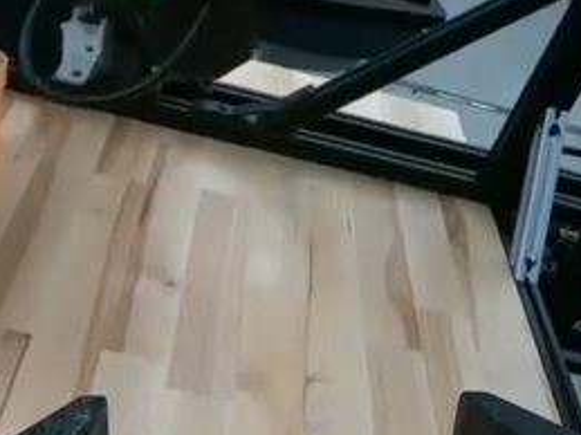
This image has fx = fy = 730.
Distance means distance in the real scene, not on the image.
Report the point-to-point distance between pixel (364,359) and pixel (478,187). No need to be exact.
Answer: 28 centimetres.
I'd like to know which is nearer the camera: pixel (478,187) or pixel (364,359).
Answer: Pixel (364,359).
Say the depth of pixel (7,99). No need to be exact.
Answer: 63 centimetres.
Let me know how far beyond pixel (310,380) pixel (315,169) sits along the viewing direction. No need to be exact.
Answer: 21 centimetres.
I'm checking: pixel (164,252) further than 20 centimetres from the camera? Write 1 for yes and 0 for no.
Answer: 1
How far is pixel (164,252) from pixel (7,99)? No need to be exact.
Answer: 23 centimetres.
